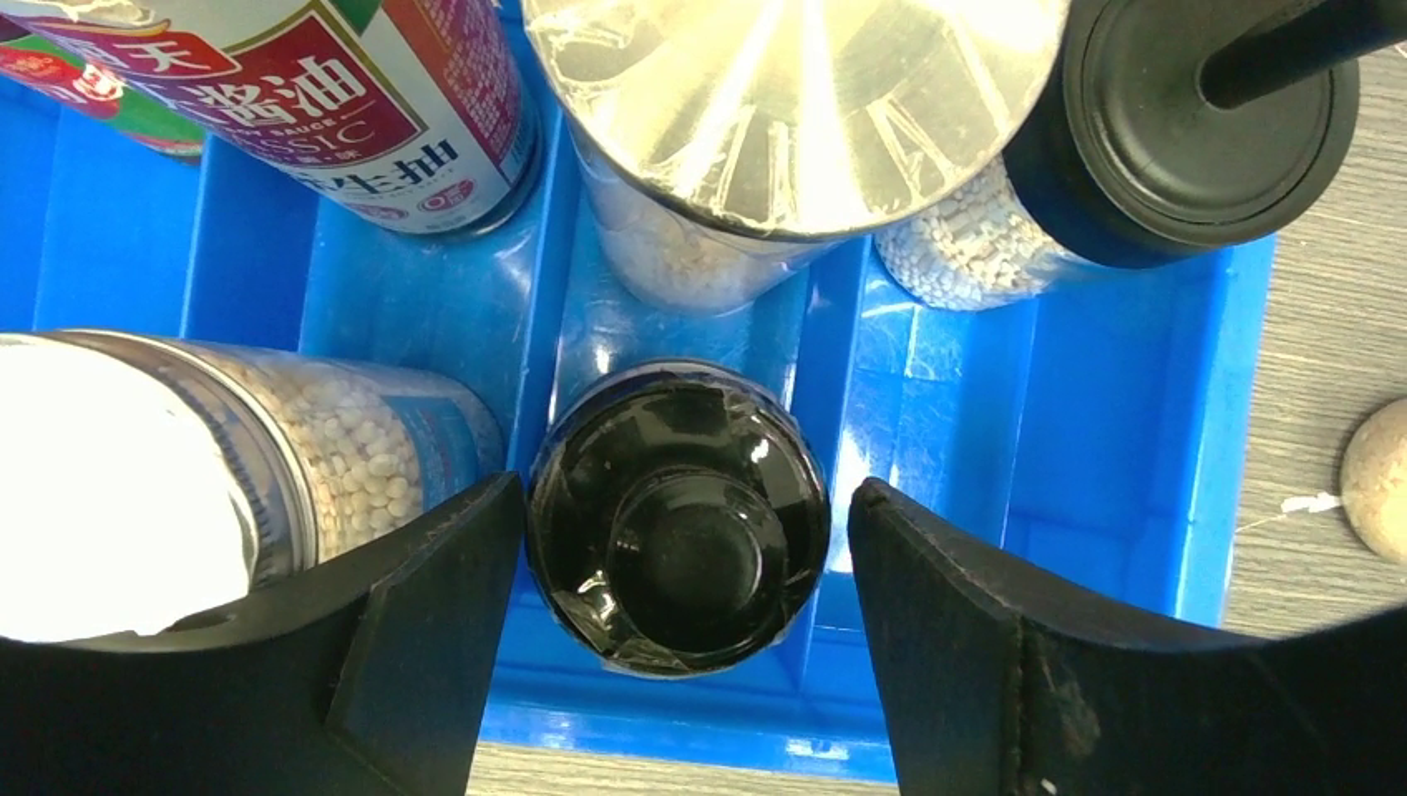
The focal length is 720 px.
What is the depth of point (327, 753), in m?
0.074
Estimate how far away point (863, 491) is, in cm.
14.0
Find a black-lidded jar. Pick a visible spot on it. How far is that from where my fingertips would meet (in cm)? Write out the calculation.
Where the fingertips would meet: at (680, 494), depth ≈ 14.9 cm
Black-lidded jar: at (681, 506), depth ≈ 10.3 cm
Ahead = object depth - fingertip depth = 10.3 - 14.9 = -4.6 cm
Right of the fingertips ≈ 0.1 cm
Down from the fingertips ≈ -0.4 cm
Straight-line distance = √(ahead² + right² + down²) = √((-4.6)² + 0.1² + (-0.4)²) = 4.6 cm
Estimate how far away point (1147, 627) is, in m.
0.072
